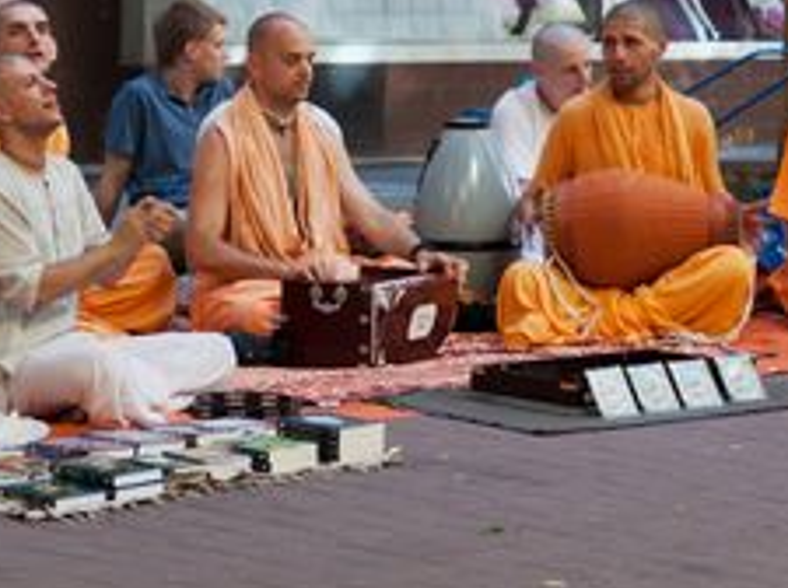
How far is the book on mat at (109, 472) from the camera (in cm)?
878.1
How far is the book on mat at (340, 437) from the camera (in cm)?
935.9
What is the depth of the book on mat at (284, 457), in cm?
921.9
